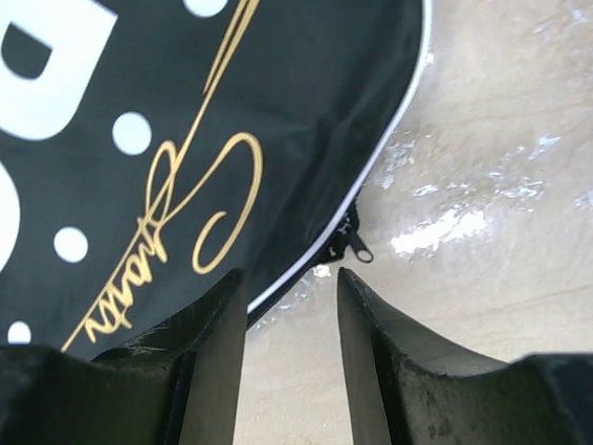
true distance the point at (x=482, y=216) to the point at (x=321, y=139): 9 centimetres
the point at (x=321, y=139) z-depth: 18 centimetres
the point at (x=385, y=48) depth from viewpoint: 17 centimetres
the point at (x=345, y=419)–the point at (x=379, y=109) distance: 18 centimetres
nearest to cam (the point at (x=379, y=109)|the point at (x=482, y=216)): The point at (x=379, y=109)
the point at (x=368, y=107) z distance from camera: 18 centimetres
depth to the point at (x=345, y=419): 24 centimetres
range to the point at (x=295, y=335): 23 centimetres
